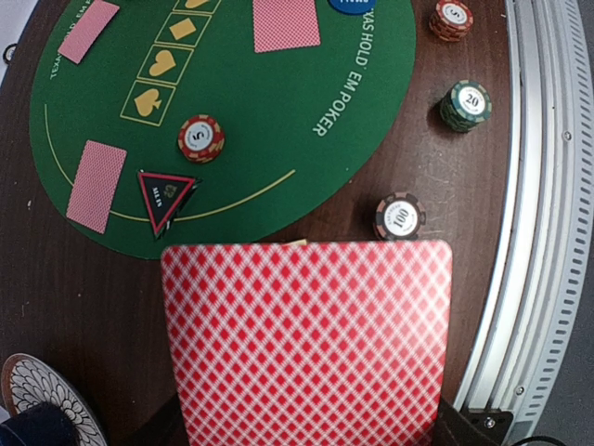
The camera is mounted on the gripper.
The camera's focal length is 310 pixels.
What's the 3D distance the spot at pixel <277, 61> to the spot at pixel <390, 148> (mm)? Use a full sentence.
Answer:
The distance of the spot at pixel <277, 61> from the spot at pixel <390, 148> is about 132 mm.
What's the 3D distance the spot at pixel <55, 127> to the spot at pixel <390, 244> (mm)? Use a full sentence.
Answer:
The distance of the spot at pixel <55, 127> from the spot at pixel <390, 244> is about 406 mm.
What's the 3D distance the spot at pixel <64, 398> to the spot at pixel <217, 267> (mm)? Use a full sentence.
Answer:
The distance of the spot at pixel <64, 398> from the spot at pixel <217, 267> is about 410 mm.
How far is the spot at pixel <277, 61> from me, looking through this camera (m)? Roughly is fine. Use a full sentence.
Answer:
From the lens, the spot at pixel <277, 61> is about 0.26 m away.
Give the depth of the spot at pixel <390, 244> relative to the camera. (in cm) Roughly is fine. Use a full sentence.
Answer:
Measured from the camera, the spot at pixel <390, 244> is 6 cm away.
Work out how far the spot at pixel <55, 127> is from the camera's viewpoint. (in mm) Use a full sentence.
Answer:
The distance between the lens and the spot at pixel <55, 127> is 279 mm.
